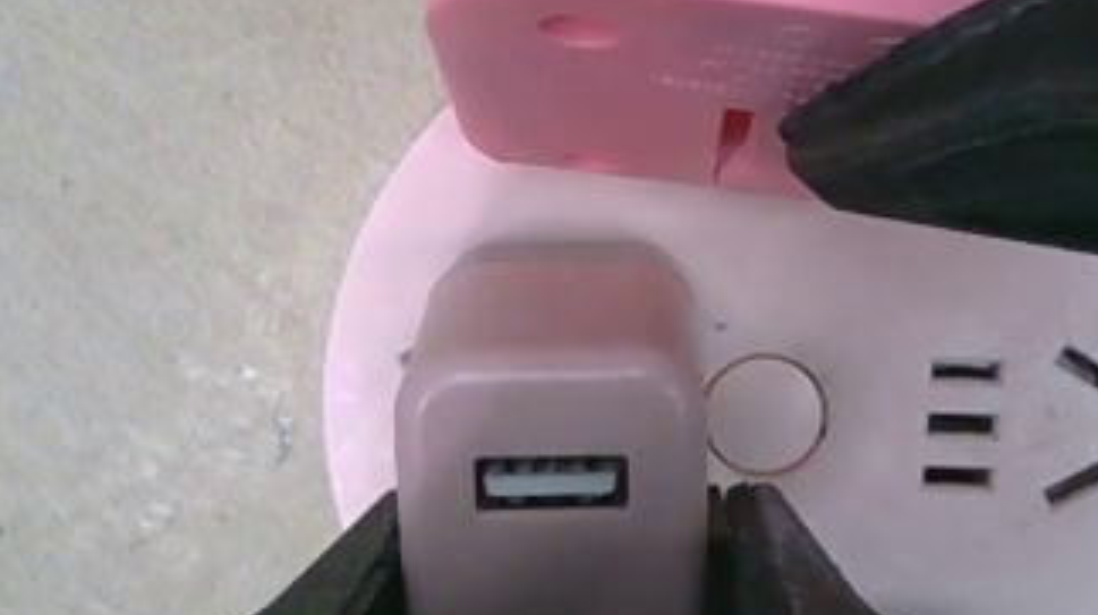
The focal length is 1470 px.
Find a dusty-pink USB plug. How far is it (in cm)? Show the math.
Position in the image: (555, 460)
Edges: (398, 522), (704, 511)
Span in pixels = sqrt((704 - 398)^2 + (522 - 511)^2) = 306 px
Physical span: about 2.5 cm
Distance = focal length * physical span / span in pixels = 1470 * 2.5 / 306 = 12.0 cm
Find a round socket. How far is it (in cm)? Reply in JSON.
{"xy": [960, 548], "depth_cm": 17.3}
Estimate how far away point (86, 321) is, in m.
0.19
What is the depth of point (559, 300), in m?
0.13
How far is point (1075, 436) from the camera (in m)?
0.17
